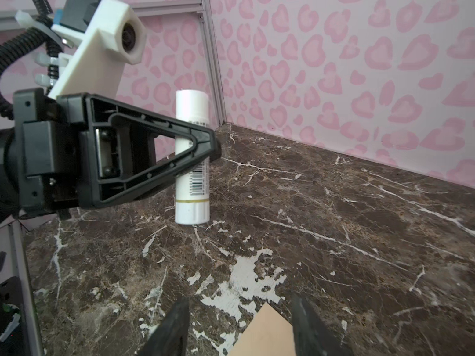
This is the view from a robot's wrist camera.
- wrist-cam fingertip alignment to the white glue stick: left: 31 mm, up: 16 mm
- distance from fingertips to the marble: 381 mm
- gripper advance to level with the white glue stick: 64 mm
